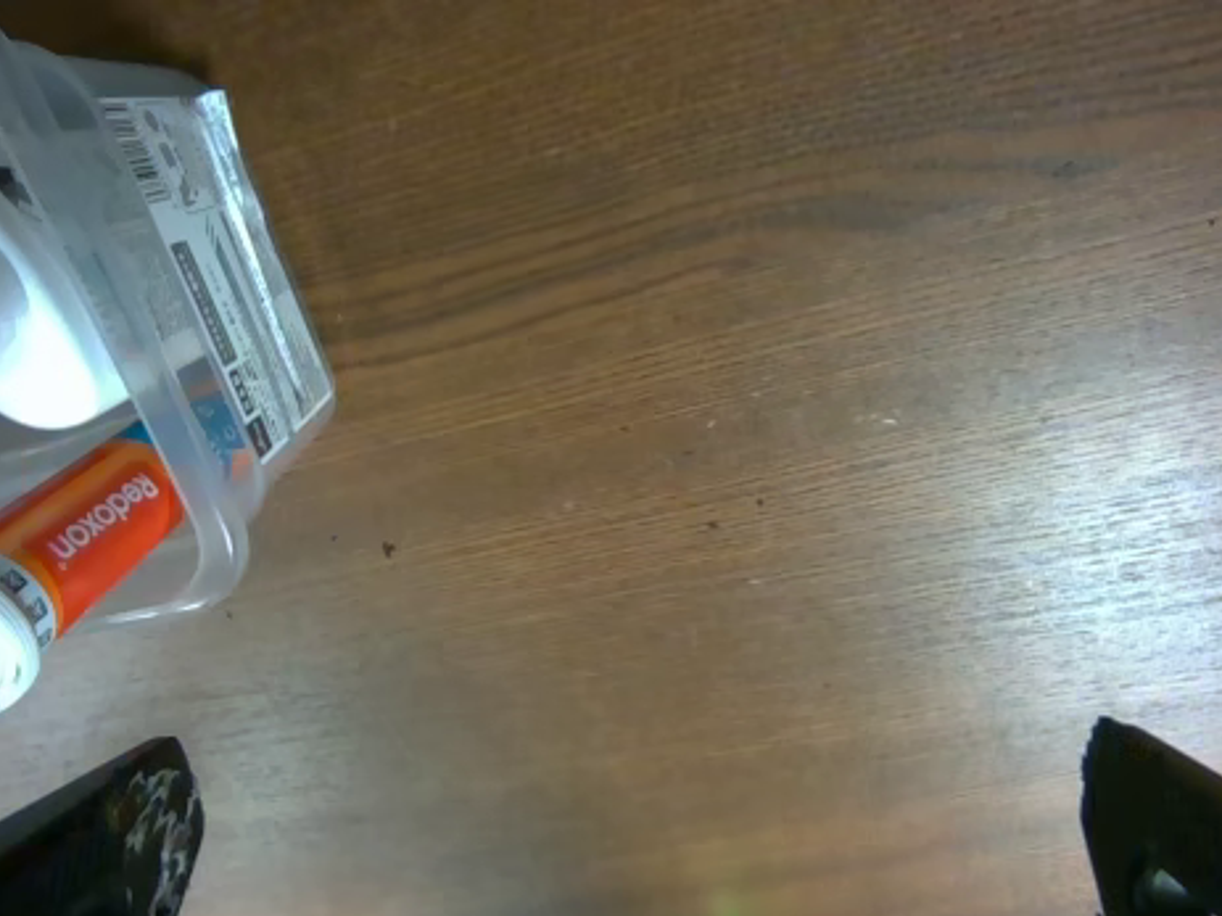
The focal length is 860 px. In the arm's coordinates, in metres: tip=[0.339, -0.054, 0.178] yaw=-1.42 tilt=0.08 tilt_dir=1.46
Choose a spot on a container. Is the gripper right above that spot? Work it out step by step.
Container: pixel (35, 294)
Where the gripper would land: (656, 345)
Gap right in the image ≈ -0.122 m
Gap up in the image ≈ 0.035 m
Image right, in the arm's axes = (cos(yaw), sin(yaw)) = (cos(-1.42), sin(-1.42)) = (0.150, -0.989)
Image up, in the arm's axes = (-sin(yaw), cos(yaw)) = (0.989, 0.150)
Move = gap right × image right + gap up × image up = -0.122 × (0.150, -0.989) + 0.035 × (0.989, 0.150) = (0.016, 0.126) m
Goal = tip + move = (0.339, -0.054) + (0.016, 0.126) = (0.355, 0.072) m
Length of the move = √(0.016² + 0.126²) = 0.127 m
Lined up (within 0.02 m)? 0.127 ≥ 0.02, so no
